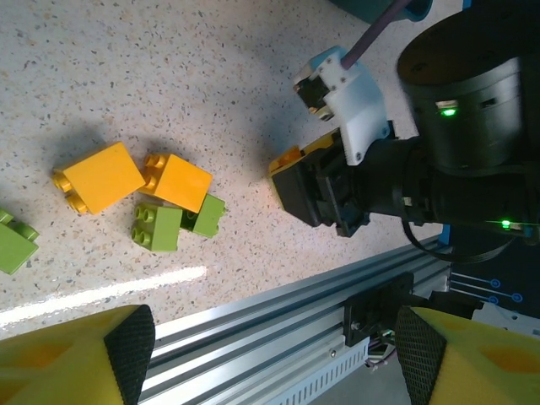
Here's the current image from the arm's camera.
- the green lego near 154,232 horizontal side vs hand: left
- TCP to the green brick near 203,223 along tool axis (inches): 6
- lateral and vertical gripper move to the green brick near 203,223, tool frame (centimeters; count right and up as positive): [-5, -6]
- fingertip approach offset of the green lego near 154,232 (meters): 0.12
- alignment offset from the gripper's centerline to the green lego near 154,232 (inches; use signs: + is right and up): [-3, -2]
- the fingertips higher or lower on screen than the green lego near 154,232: lower
